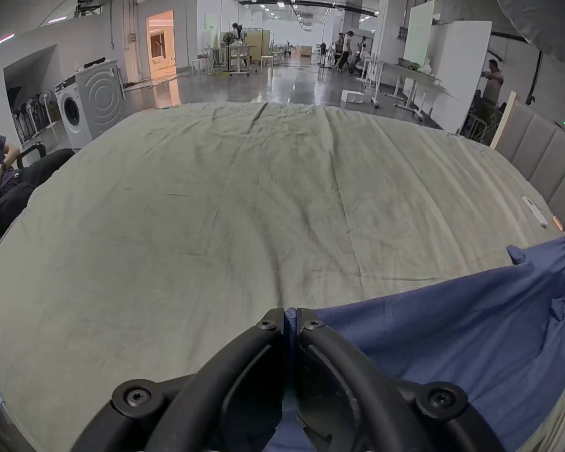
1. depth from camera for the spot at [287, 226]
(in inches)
12.3 in
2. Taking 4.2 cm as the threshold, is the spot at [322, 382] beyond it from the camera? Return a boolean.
true
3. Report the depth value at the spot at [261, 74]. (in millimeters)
4260 mm
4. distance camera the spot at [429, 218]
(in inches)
13.4 in
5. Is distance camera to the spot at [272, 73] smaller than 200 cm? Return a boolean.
false
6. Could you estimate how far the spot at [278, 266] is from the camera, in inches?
10.5 in
